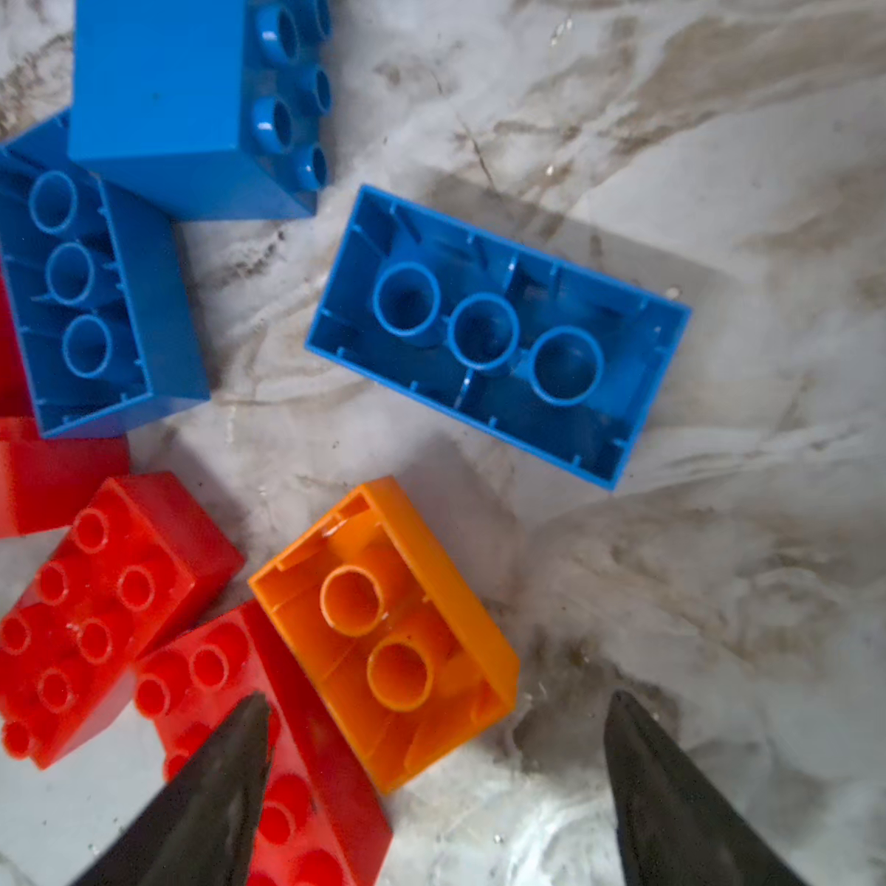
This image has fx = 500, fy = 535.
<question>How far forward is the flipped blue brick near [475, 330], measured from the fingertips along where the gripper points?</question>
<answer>~3.5 cm</answer>
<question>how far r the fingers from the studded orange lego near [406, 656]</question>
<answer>~1.4 cm</answer>
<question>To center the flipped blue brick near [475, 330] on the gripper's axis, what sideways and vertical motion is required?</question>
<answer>0.7 cm right, then 6.2 cm up</answer>
